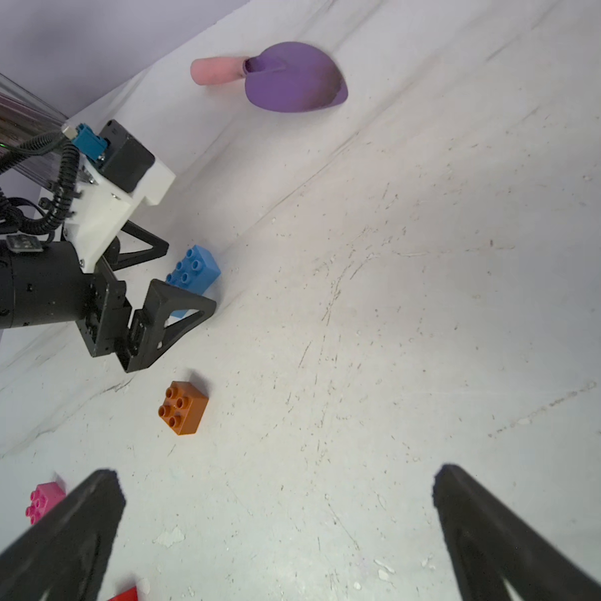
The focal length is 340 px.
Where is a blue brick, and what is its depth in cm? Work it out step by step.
Position in the image: (195, 266)
Endpoints: (180, 261), (210, 285)
Apparent size = sqrt((210 - 180)^2 + (285 - 261)^2) = 38 px
Actual size: about 3.7 cm
Depth = focal length * actual size / apparent size = 340 * 3.7 / 38 = 33.1 cm
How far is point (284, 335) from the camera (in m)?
0.270
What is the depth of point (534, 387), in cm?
17.6
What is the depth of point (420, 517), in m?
0.192
